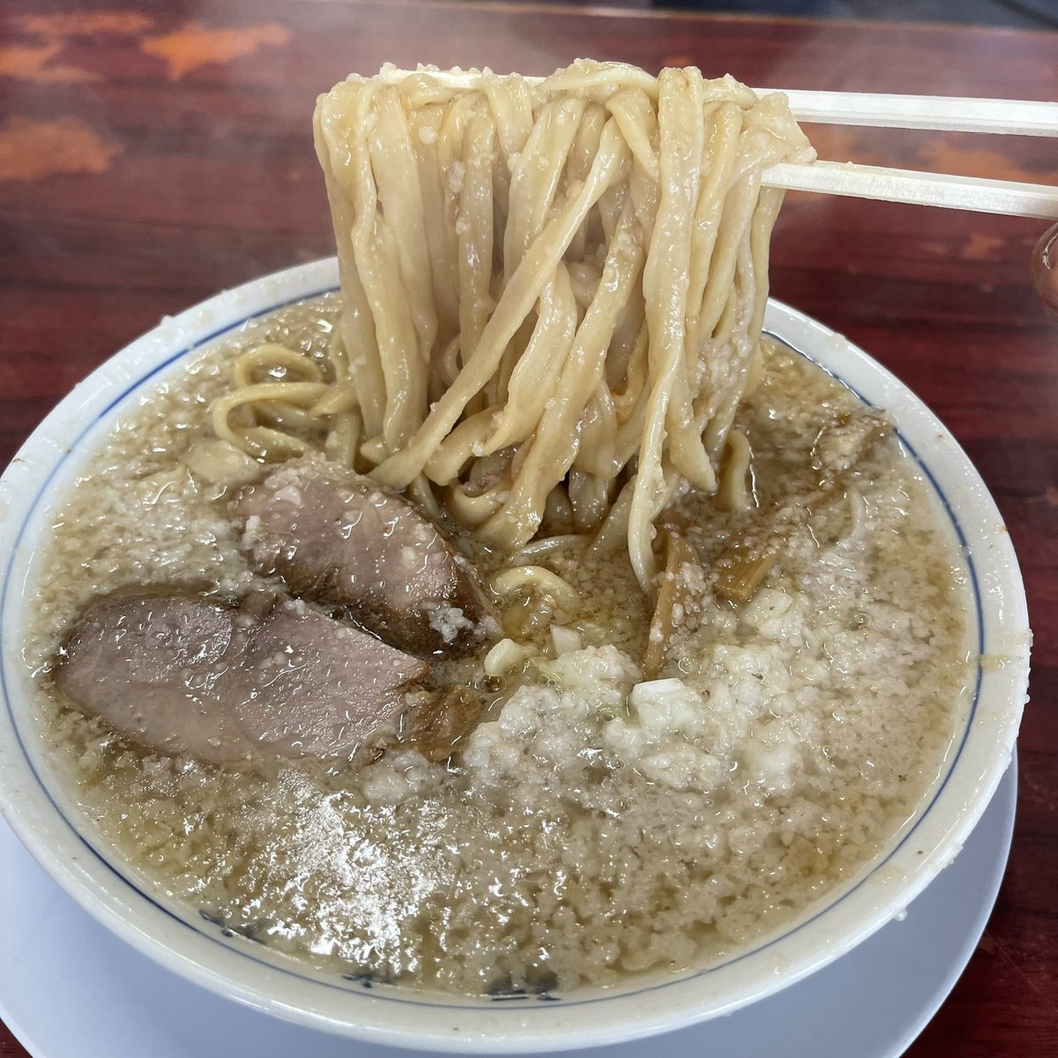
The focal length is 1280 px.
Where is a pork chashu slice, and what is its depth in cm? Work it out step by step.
Location: (232, 676)
Edge pixels: (57, 663), (406, 692)
Span in the image = sqrt((406 - 57)^2 + (692 - 663)^2) = 350 px
Real span: about 7.0 cm
Distance from the camera = focal length * real span / span in the image = 1280 * 7.0 / 350 = 25.6 cm
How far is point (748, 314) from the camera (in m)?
0.279
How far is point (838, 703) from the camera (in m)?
0.253
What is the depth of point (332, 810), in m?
0.239
